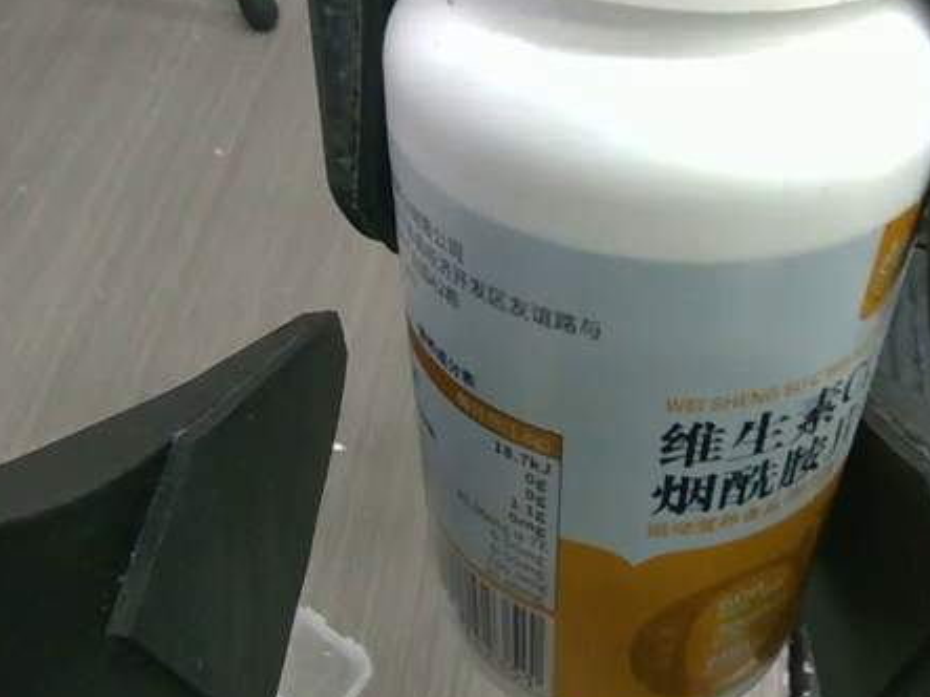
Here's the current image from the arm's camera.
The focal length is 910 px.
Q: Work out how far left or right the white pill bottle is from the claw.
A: 10 mm right
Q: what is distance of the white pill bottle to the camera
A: 62 mm
